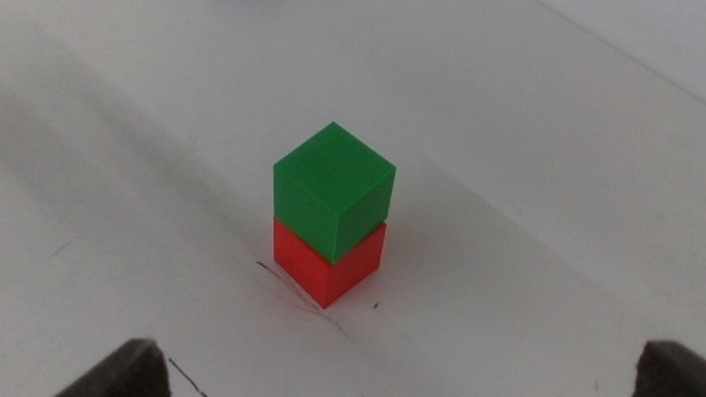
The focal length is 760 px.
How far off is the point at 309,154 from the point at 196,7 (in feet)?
0.944

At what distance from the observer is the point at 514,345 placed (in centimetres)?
48.1

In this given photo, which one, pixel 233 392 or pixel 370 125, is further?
pixel 370 125

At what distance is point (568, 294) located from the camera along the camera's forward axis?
1.669 feet

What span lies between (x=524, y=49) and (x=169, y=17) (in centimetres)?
30.5

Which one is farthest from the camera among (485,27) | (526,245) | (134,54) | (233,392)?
(485,27)

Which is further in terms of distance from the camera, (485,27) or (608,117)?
(485,27)

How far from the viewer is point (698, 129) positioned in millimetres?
618

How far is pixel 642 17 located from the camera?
2.113 feet

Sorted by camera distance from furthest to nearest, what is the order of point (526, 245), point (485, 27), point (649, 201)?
point (485, 27), point (649, 201), point (526, 245)

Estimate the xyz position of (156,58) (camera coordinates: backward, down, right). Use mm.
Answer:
(-616, -113, -159)

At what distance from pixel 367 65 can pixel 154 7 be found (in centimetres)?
19.1

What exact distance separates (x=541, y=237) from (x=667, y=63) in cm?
22.7

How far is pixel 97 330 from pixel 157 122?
0.176 metres

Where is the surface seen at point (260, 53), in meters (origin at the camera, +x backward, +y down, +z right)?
(-0.630, -0.120, -0.076)

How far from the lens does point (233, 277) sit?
1.622 ft

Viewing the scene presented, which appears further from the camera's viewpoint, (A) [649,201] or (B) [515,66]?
(B) [515,66]

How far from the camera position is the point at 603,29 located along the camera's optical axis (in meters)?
0.678

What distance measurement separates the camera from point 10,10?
2.093 ft

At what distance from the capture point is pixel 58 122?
1.854 ft

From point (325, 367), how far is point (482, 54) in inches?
12.66

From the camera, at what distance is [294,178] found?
0.422 metres

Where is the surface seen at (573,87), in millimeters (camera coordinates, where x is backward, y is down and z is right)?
(-637, -93, 184)
